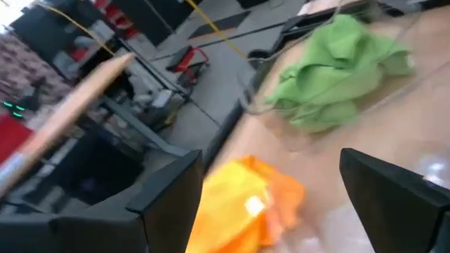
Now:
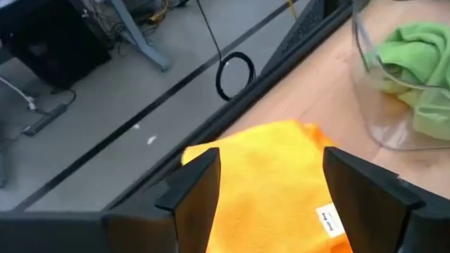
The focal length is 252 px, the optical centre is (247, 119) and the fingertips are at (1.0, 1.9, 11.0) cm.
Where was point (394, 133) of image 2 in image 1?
[297, 140]
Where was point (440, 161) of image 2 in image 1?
[325, 146]
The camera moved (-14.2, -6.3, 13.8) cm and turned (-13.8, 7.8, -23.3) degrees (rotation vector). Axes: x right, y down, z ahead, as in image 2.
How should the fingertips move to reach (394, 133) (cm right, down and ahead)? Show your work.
Same point in image 1: (297, 140)
Lens distortion: small
With the camera's turn undone = (297, 140) rotated by (13.8, -7.8, 23.3) degrees = (263, 92)
Disparity in x = 263 - 394 = -131 px
Pixels from centre = 263 - 247 = 16 px
Depth = (focal length * move right - pixels from centre * move ahead) / disparity = (252 * (-14.2) - 16 * 13.8) / (-131) = (-3578.4 - 220.8) / (-131) = -3799.2 / (-131) = 29.0 cm
Right of the camera = (x - centre x) * depth / focal length = (394 - 247) * 29.0 / 252 = 16.9 cm
Down from the camera = (y - centre y) * depth / focal length = (133 - 119) * 29.0 / 252 = 1.6 cm
From the fingertips = (right, down, depth) - fingertips = (16.9, 1.6, 29.0) - (1.0, 1.9, 11.0) = (15.9, -0.3, 18.0) cm
Between the fingers? no
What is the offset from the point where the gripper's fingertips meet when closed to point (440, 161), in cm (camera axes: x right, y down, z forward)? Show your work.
Same point in image 1: (325, 146)
Lens distortion: small
With the camera's turn undone = (325, 146) rotated by (13.8, -7.8, 23.3) degrees = (285, 108)
Disparity in x = 285 - 440 = -155 px
Pixels from centre = 285 - 247 = 38 px
Depth = (focal length * move right - pixels from centre * move ahead) / disparity = (252 * (-14.2) - 38 * 13.8) / (-155) = (-3578.4 - 524.4) / (-155) = -4102.8 / (-155) = 26.5 cm
Right of the camera ~ 20.5 cm
Down from the camera ~ 4.6 cm
From the fingertips = (right, down, depth) - fingertips = (20.5, 4.6, 26.5) - (1.0, 1.9, 11.0) = (19.5, 2.7, 15.5) cm
Between the fingers? no
